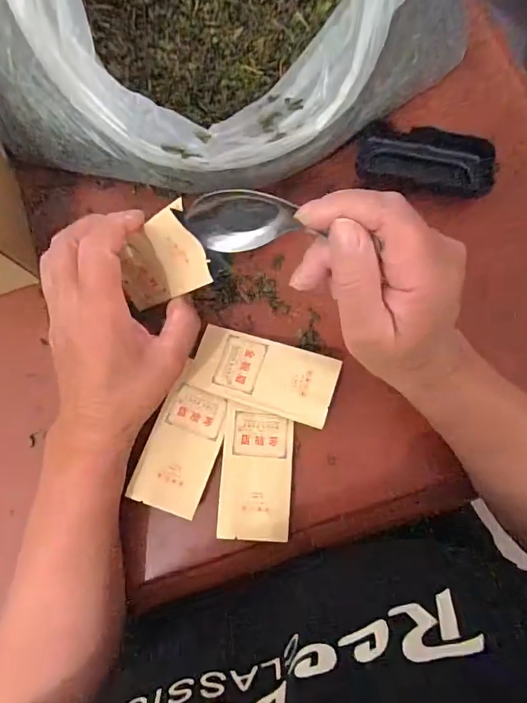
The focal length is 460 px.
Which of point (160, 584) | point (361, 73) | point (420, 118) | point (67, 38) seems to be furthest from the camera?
point (420, 118)

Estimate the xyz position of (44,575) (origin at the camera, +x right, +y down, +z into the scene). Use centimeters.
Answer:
(-13.9, 14.3, 29.5)

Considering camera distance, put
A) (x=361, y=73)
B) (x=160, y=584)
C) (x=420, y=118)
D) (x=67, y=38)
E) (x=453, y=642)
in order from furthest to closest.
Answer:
(x=420, y=118), (x=160, y=584), (x=361, y=73), (x=67, y=38), (x=453, y=642)

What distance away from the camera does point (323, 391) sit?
340 millimetres

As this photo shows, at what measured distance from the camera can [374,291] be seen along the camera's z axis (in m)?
0.227

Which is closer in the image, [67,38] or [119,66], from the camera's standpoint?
[67,38]

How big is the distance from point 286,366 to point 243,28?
0.871 ft

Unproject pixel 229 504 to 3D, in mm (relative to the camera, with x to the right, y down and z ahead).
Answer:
(-24, 110, 333)

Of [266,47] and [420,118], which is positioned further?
[420,118]

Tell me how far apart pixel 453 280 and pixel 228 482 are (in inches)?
8.26

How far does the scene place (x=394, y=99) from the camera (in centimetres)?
38.0

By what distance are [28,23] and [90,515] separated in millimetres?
306

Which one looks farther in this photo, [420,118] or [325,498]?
[420,118]

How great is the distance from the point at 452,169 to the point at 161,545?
38.2 centimetres

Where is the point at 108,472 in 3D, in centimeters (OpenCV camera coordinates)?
(-10.1, 7.8, 30.0)

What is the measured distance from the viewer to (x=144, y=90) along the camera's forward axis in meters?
0.335

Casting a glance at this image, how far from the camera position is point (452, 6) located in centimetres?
37.3

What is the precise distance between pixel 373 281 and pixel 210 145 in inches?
5.62

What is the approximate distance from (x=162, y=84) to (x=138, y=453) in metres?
0.271

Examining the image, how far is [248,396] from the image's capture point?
0.349m

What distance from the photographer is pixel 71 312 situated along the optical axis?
27.8 cm

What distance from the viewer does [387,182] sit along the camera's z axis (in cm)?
39.6

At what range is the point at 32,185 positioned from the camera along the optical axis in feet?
1.313
